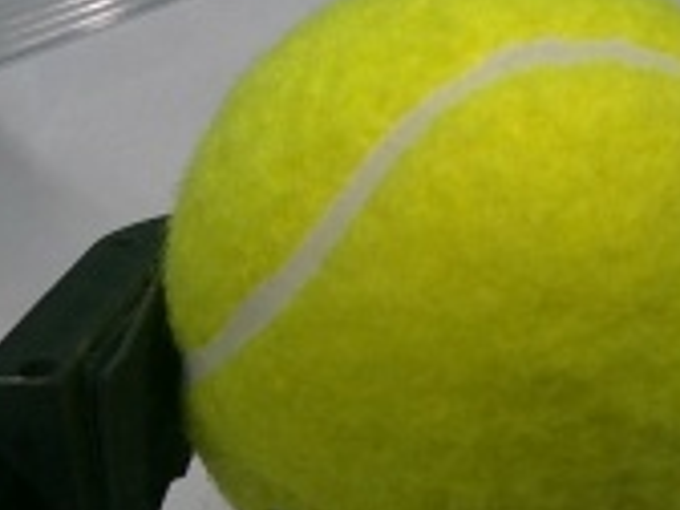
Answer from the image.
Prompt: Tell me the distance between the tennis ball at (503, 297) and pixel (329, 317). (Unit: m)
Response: 0.011

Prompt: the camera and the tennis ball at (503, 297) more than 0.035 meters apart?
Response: yes

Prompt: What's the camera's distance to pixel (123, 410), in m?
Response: 0.071

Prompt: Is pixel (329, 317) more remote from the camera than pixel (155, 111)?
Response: no

